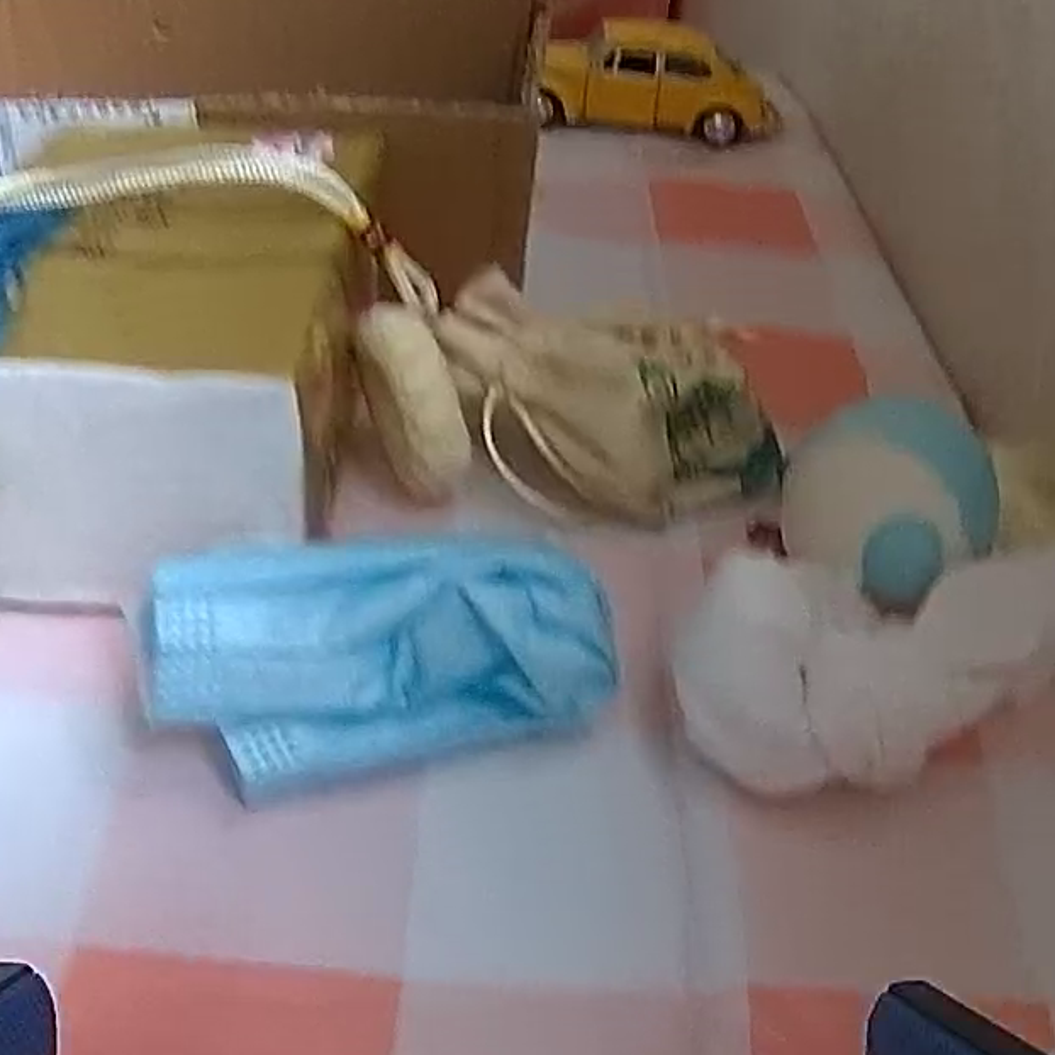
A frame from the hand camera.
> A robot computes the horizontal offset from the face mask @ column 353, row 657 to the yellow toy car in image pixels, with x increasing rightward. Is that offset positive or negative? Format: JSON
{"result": "positive"}
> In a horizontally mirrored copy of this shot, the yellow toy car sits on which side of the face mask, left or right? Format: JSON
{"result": "left"}
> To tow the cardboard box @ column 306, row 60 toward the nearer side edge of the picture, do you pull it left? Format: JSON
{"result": "yes"}
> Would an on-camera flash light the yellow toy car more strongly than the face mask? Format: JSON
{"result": "no"}
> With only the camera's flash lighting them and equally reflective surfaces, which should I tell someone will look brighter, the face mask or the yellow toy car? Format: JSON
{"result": "the face mask"}
